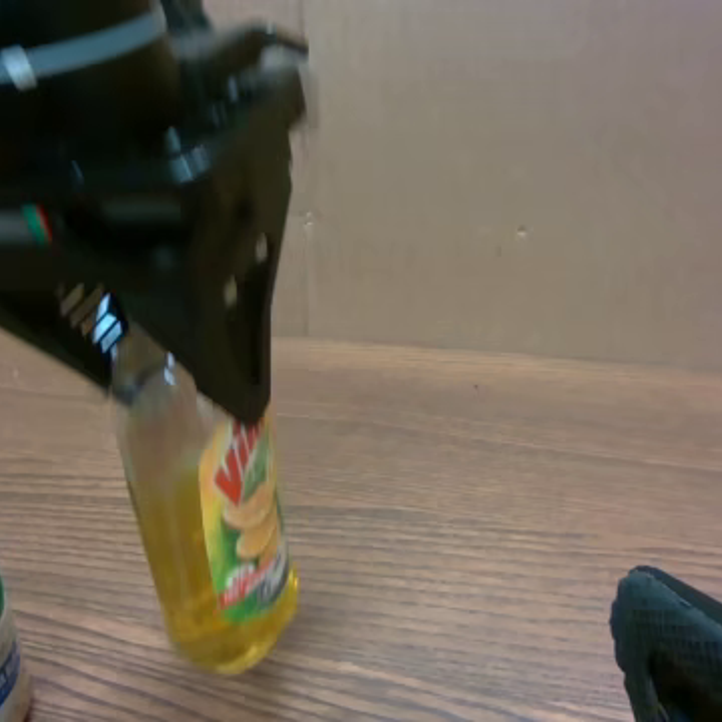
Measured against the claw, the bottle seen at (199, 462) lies left.
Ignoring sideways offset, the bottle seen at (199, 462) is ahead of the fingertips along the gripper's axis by 10.4 cm.
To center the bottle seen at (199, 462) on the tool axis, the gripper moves 3.4 cm left and 4.6 cm down.
